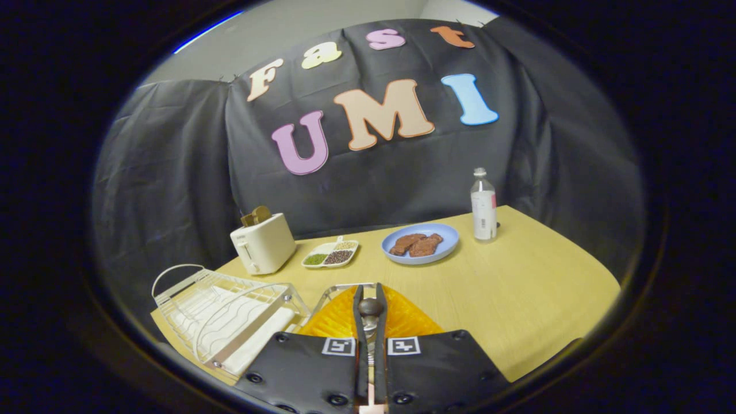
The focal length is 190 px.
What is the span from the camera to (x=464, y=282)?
0.28 m

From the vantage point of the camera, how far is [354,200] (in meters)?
0.81

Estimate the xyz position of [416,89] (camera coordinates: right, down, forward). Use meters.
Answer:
(0.175, -0.585, 0.591)

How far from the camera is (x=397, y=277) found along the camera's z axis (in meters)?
0.36

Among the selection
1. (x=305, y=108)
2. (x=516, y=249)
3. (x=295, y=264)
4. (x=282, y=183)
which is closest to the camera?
(x=516, y=249)

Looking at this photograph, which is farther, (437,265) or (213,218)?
(213,218)

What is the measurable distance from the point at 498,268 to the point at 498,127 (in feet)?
1.99

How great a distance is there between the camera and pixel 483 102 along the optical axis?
0.52 meters

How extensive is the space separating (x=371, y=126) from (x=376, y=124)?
0.02 m

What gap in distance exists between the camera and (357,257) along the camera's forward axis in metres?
0.49

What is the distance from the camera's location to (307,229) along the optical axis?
908 millimetres

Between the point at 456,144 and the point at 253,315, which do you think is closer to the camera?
the point at 253,315

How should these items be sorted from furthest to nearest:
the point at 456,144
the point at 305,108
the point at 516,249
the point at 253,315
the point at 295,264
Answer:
the point at 305,108 > the point at 456,144 > the point at 295,264 > the point at 516,249 > the point at 253,315

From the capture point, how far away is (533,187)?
539 millimetres

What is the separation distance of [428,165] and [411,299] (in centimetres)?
57.9

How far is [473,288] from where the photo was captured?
0.863 feet

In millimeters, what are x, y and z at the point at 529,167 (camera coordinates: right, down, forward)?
(615, -211, 527)

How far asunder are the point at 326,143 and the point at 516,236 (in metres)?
0.80

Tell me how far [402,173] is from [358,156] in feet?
0.66

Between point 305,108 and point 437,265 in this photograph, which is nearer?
point 437,265

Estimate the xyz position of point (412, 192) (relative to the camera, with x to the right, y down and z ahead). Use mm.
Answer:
(156, -99, 744)

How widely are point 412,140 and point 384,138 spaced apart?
0.11m

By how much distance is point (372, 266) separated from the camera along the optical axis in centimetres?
42.6
